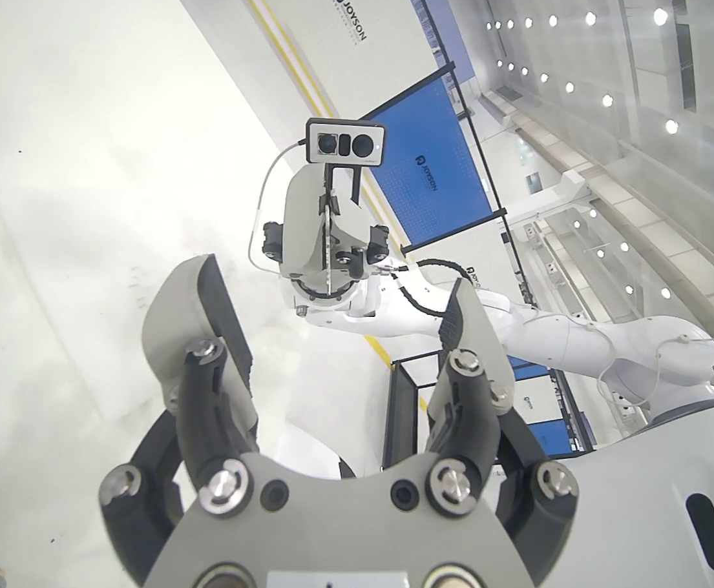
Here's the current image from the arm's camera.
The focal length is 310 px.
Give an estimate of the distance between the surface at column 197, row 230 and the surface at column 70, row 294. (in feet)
0.5
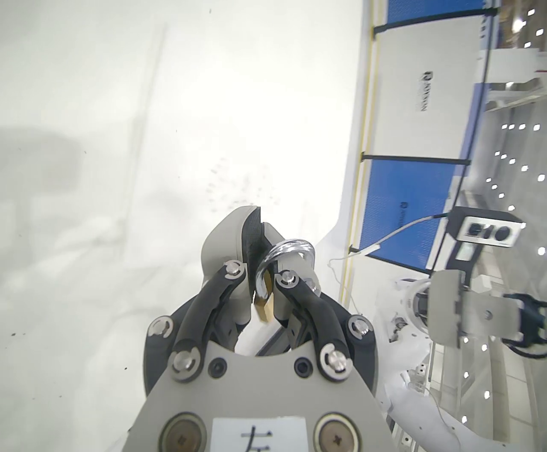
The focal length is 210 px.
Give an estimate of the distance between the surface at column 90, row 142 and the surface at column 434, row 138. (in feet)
9.6
